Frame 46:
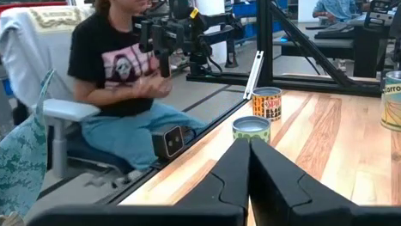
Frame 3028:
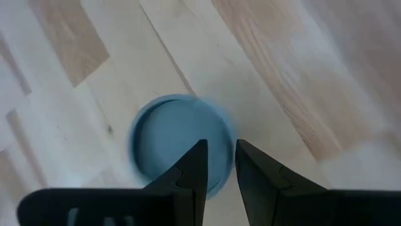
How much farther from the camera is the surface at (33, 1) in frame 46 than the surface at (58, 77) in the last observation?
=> 367.4 centimetres
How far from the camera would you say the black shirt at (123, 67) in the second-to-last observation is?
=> 95.2 centimetres
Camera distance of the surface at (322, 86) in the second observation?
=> 12.6 centimetres
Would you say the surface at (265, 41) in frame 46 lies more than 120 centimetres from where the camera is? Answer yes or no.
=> no
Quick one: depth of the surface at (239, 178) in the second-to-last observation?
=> 7.2 centimetres
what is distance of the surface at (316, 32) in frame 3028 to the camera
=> 12.6 centimetres
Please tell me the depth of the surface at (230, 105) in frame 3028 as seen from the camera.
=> 14.3 centimetres
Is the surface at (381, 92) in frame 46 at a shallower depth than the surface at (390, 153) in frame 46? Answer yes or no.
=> no
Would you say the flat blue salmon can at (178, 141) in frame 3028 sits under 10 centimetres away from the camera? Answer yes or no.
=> no
